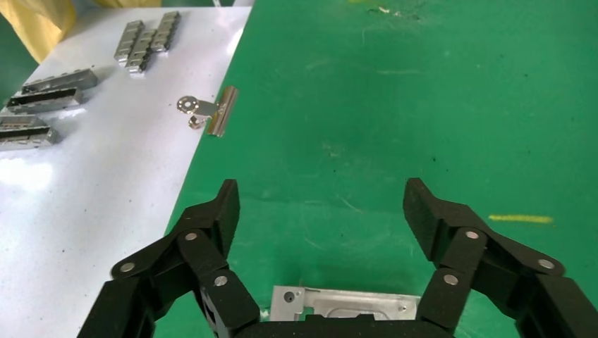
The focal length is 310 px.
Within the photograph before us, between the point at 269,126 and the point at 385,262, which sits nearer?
the point at 385,262

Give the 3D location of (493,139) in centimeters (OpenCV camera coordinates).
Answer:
(20.8, -3.6, 32.6)

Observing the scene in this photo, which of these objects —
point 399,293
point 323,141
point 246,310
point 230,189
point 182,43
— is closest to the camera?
point 246,310

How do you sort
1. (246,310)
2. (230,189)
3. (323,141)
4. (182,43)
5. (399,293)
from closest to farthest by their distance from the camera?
(246,310)
(230,189)
(399,293)
(323,141)
(182,43)

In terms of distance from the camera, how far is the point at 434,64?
38.6 centimetres

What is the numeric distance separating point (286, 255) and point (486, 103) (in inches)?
11.13

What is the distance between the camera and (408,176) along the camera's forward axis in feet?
1.026

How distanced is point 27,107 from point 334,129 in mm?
572

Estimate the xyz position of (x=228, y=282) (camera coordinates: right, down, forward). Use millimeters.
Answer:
(-21, 32, 89)

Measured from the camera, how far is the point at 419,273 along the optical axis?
0.267m

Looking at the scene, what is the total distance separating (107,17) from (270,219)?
70.8cm

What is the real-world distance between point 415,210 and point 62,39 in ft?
2.788

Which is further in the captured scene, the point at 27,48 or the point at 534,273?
the point at 27,48

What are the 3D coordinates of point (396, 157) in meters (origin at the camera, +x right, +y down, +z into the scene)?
(0.103, -0.016, 0.325)

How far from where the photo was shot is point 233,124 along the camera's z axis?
365 millimetres

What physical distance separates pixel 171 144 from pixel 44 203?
0.641 feet

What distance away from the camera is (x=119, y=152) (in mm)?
490

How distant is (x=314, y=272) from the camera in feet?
0.901

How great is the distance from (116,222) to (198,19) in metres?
0.480

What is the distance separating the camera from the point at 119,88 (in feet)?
1.900

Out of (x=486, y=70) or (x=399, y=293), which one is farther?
(x=486, y=70)

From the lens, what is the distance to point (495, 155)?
31.6 cm

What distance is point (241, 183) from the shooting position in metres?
0.326
